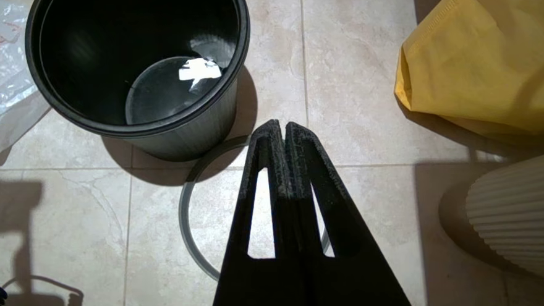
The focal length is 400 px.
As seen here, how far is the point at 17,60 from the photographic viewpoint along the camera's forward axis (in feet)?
2.237

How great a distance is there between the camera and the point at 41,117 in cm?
68.2

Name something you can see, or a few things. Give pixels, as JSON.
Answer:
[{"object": "hoop", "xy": [185, 223]}]

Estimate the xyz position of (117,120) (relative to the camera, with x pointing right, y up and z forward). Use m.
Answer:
(-0.248, 0.052, 0.617)

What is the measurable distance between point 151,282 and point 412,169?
0.471 m

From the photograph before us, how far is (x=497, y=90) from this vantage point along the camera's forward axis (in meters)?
0.536

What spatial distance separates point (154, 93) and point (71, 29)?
194 millimetres

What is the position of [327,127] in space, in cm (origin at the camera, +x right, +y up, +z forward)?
(9.6, 4.5, 69.6)

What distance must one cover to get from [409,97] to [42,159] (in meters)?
0.638

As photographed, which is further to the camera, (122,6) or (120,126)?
(122,6)

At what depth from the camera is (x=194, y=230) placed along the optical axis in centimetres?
64.8

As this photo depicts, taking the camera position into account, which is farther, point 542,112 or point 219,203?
point 219,203

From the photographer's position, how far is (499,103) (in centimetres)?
54.3

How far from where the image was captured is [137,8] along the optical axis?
0.566 m

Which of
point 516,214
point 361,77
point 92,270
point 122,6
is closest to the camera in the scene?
point 516,214

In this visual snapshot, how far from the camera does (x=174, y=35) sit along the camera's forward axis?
65.1 centimetres

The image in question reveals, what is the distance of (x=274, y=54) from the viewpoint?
0.722m

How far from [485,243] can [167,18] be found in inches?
22.72
